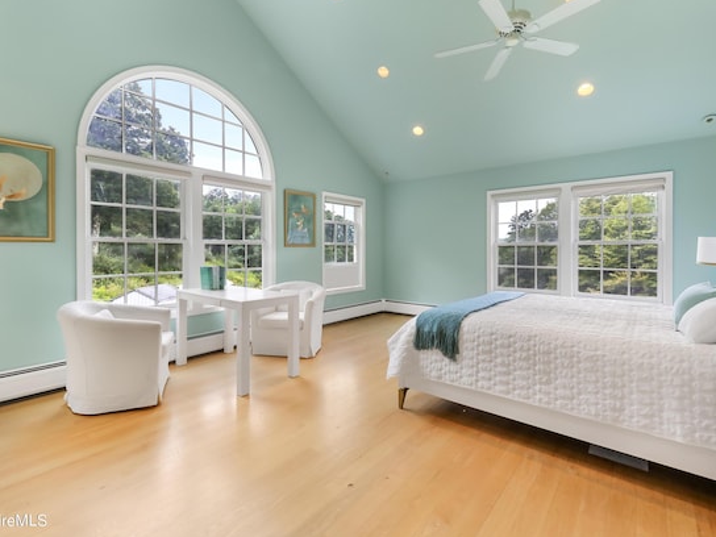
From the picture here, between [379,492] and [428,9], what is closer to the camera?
[379,492]

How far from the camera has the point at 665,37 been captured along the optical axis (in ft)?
10.2

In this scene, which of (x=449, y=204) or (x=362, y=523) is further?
(x=449, y=204)

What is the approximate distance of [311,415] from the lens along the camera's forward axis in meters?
2.63

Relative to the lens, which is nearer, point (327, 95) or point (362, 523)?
point (362, 523)

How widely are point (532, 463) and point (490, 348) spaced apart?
66 centimetres

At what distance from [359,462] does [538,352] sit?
3.98 ft

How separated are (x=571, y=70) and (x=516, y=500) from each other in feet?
12.9

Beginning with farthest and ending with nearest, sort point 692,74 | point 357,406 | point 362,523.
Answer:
point 692,74 > point 357,406 > point 362,523

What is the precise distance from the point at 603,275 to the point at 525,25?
339 centimetres

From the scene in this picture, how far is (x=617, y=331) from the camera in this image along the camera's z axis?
213cm

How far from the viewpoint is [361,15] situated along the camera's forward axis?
3.89 meters

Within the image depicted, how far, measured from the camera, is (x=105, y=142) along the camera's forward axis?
3.39 metres

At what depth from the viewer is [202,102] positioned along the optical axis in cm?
410

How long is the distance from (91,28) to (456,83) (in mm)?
3592

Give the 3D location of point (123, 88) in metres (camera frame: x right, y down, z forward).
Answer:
(-2.22, -1.70, 3.50)

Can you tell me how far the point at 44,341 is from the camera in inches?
120

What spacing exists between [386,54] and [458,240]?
2.85 metres

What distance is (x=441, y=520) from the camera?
160 cm

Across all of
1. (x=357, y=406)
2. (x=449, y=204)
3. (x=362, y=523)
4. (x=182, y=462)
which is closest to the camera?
(x=362, y=523)

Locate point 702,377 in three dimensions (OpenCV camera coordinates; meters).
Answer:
(1.59, 0.50, 1.63)

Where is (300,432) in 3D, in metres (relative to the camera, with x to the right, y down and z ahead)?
(-0.37, 1.06, 2.38)

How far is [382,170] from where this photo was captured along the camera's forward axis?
249 inches
